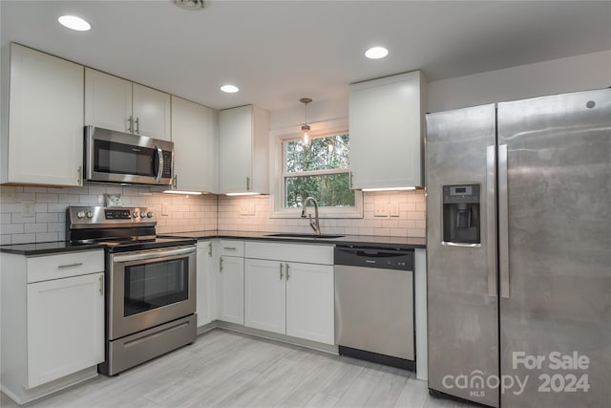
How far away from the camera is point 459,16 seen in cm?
202

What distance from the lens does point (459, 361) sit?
213 centimetres

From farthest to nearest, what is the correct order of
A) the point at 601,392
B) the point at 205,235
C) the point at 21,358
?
the point at 205,235, the point at 21,358, the point at 601,392

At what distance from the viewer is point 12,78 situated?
7.52ft

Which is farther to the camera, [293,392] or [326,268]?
[326,268]

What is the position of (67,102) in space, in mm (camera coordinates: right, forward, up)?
(-1727, 2566, 734)

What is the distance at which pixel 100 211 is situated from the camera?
9.66ft

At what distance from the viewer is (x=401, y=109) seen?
111 inches

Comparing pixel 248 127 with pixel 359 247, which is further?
pixel 248 127

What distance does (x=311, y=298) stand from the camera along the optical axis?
2.92 metres

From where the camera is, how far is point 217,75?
2906 millimetres

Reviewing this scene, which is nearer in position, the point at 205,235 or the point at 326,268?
the point at 326,268

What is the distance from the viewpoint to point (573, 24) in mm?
2096

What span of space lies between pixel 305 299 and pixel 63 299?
1.71 metres

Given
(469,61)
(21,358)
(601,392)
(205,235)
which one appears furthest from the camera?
(205,235)

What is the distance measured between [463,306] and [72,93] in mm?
3046

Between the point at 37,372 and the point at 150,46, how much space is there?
7.11 feet

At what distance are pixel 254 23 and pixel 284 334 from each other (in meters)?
2.42

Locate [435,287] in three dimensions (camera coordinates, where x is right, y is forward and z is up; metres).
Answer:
(0.81, 2.20, -0.52)

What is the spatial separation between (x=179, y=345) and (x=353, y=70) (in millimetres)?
2640

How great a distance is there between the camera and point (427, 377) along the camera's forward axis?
2.37m

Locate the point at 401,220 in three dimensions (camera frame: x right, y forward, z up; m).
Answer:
(0.85, 3.14, -0.14)

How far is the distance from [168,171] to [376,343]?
2.33m
